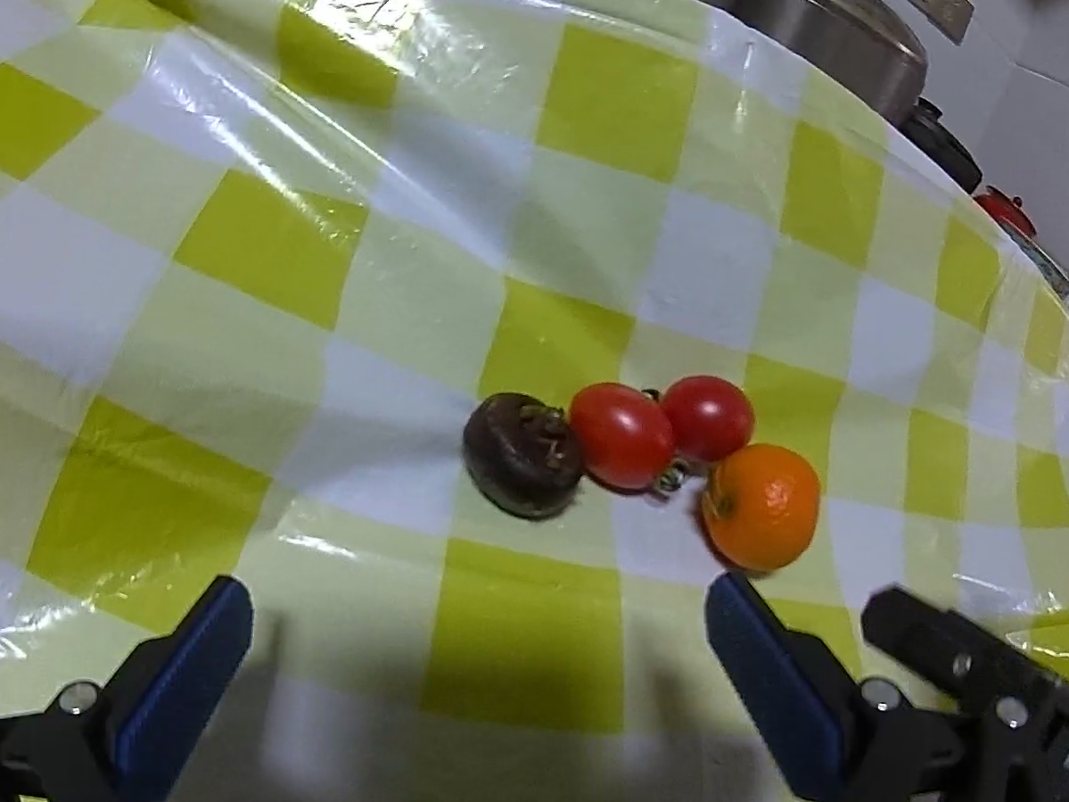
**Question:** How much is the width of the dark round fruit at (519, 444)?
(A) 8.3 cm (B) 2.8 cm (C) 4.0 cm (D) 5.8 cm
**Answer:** (C) 4.0 cm

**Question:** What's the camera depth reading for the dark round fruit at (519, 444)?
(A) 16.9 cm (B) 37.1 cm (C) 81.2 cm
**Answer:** (A) 16.9 cm

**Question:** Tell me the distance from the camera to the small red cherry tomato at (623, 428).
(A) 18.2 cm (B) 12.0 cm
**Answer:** (A) 18.2 cm

